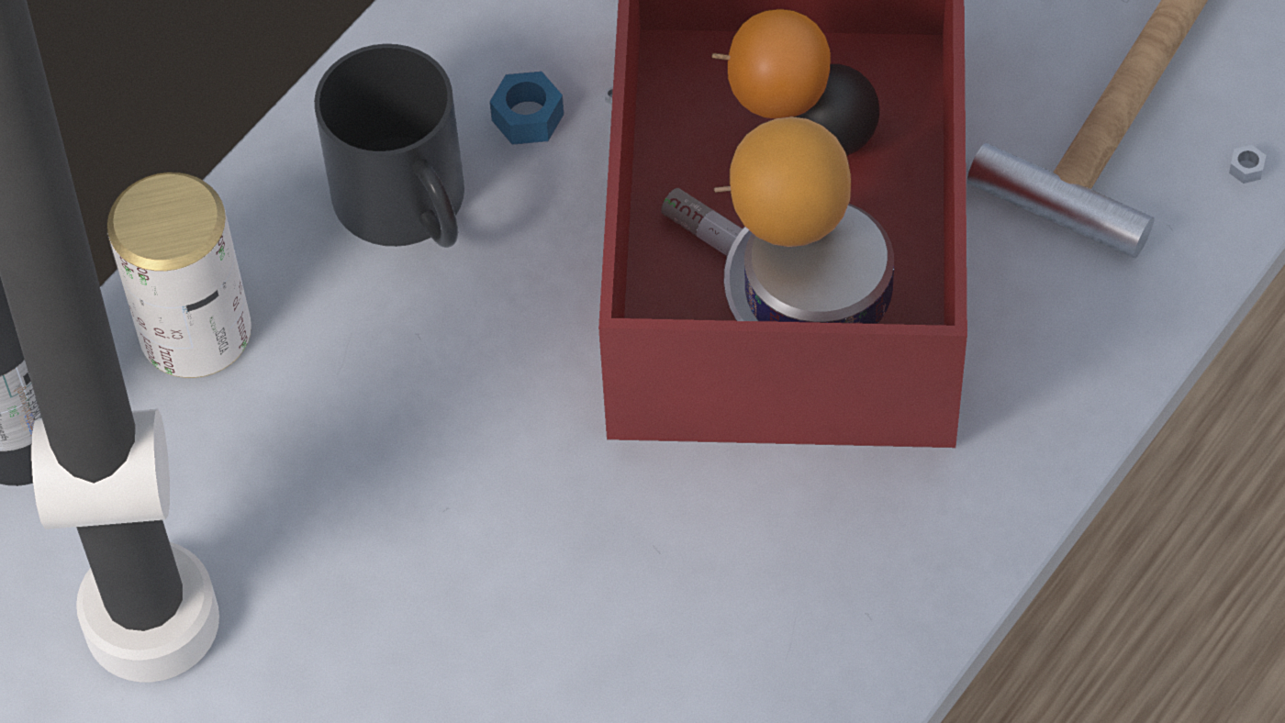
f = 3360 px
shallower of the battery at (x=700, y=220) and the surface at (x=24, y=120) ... the surface at (x=24, y=120)
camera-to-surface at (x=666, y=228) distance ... 2.0 m
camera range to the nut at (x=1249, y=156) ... 2.0 m
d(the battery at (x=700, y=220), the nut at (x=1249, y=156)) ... 0.3 m
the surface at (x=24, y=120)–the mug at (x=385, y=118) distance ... 0.5 m
